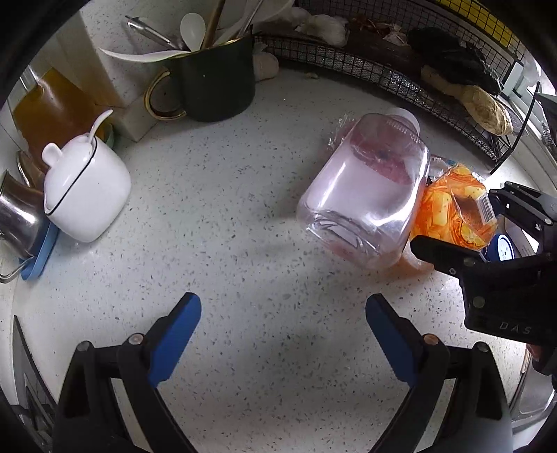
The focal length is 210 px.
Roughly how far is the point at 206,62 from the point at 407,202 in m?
0.199

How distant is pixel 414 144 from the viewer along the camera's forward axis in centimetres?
12.7

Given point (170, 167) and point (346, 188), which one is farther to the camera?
point (170, 167)

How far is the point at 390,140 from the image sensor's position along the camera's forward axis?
0.431 ft

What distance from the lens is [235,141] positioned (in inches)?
7.79

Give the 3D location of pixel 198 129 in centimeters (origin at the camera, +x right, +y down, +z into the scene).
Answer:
(-9.2, -11.8, 20.9)

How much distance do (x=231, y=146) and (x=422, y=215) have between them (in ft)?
0.587

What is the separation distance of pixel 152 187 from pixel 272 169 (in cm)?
12.0

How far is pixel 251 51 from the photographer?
0.158 m

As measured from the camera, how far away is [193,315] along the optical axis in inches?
3.93

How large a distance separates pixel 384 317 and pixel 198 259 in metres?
0.131

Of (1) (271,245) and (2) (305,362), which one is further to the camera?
(1) (271,245)

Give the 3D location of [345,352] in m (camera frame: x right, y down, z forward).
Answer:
(0.045, 0.081, 0.126)

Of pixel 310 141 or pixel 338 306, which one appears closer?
pixel 338 306

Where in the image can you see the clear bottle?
(365, 194)

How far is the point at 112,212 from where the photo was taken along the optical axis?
15.6 cm

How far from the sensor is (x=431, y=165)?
0.549 ft

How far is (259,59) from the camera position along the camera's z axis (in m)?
0.213
